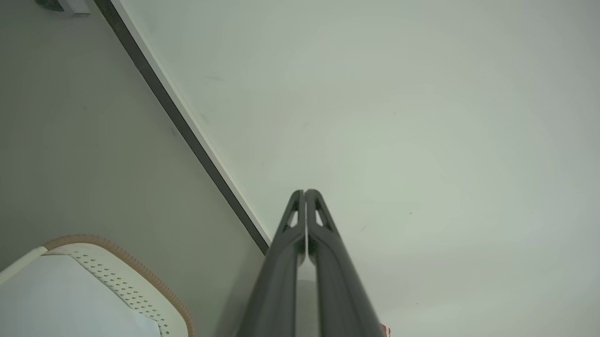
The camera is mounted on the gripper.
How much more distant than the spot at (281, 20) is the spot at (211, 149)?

Behind the spot at (281, 20), at a greater camera distance, sits the spot at (211, 149), by 7.7 in.

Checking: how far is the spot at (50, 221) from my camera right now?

From the look of it, the spot at (50, 221) is 14.4 in from the camera.

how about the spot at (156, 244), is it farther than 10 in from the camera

yes

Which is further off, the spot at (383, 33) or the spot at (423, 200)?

From the camera's viewpoint, the farther of the spot at (383, 33) and the spot at (423, 200) is the spot at (423, 200).

